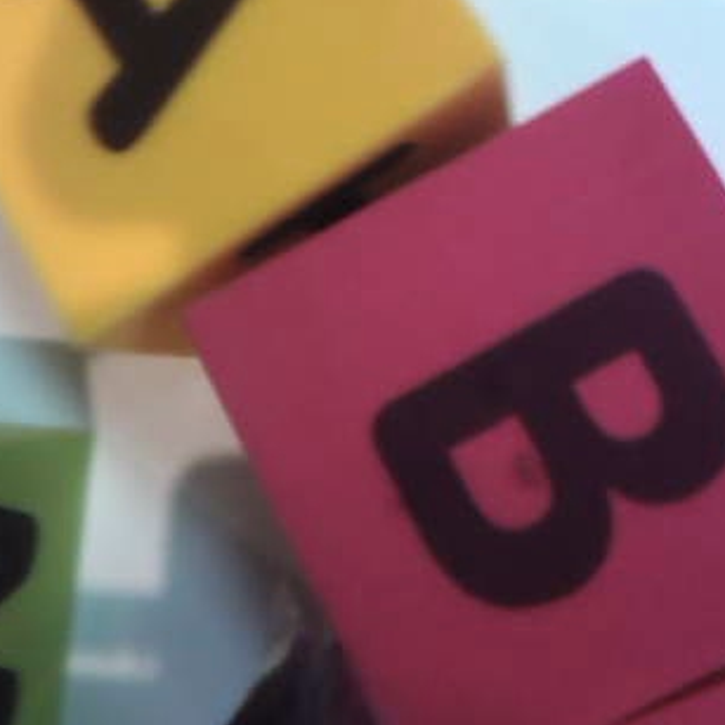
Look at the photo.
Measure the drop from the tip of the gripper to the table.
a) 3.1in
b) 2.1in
b) 2.1in
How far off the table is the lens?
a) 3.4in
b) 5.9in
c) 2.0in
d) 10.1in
b) 5.9in
